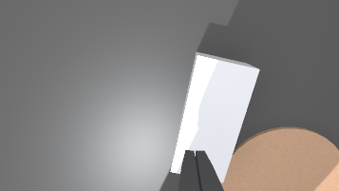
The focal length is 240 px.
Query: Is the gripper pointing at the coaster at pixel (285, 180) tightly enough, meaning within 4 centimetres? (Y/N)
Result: N
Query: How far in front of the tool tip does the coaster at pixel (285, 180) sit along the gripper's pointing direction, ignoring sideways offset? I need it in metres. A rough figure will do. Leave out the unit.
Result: 0.05
